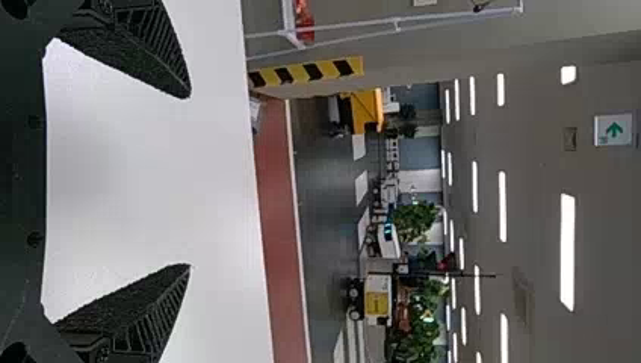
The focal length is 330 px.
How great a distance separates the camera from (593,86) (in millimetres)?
2930

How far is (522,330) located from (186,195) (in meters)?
6.113

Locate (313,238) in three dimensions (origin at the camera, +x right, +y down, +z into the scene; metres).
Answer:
(-0.081, 0.667, 3.767)

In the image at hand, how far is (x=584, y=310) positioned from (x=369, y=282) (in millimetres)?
2846

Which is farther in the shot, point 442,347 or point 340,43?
point 442,347

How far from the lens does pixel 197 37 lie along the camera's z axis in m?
0.352

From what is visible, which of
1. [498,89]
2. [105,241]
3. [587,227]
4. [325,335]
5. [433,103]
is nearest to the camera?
[105,241]

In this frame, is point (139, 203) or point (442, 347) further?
point (442, 347)

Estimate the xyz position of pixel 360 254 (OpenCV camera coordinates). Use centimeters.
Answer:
(83.0, 155.9, 683.3)

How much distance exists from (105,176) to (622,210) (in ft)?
11.547

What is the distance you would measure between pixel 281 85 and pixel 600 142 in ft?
7.880

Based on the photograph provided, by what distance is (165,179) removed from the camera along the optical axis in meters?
0.299

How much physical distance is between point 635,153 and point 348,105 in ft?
9.985

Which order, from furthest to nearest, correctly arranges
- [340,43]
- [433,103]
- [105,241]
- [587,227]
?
[433,103]
[587,227]
[340,43]
[105,241]

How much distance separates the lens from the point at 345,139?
19.516 feet

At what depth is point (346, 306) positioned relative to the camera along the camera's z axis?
5257 mm

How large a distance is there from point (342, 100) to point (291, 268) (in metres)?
2.560

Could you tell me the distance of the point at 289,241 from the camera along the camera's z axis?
3050 millimetres

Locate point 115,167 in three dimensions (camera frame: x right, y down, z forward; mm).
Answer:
(-157, -10, 249)

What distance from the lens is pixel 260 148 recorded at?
254.6cm

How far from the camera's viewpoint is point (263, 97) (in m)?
2.604

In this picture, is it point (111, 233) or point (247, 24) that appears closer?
point (111, 233)

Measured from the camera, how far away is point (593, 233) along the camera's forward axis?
3.023 m
